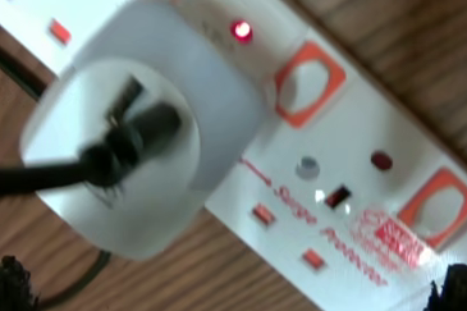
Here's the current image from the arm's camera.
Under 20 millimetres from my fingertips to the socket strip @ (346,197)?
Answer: No
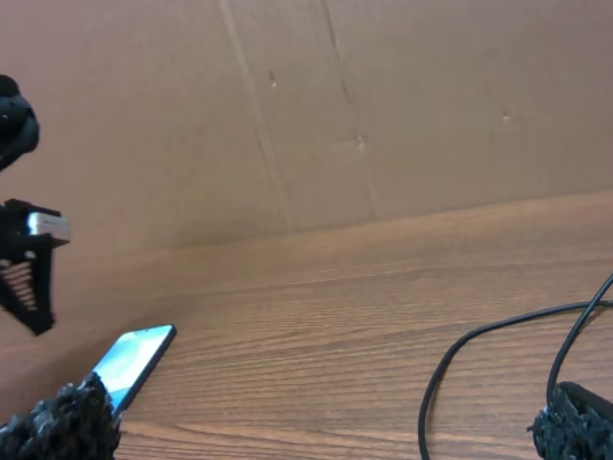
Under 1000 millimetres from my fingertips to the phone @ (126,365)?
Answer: Yes
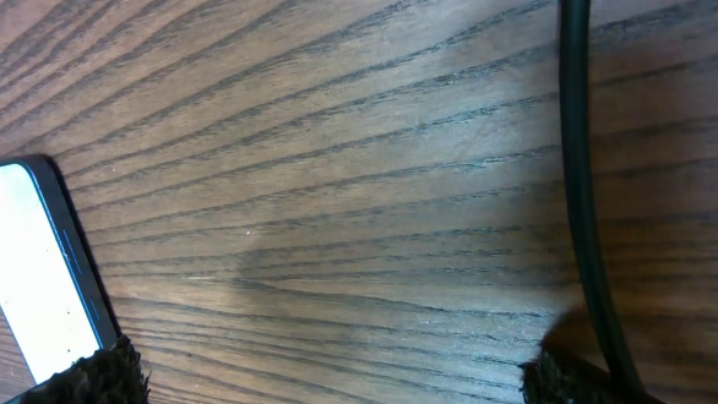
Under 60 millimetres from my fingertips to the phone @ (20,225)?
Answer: No
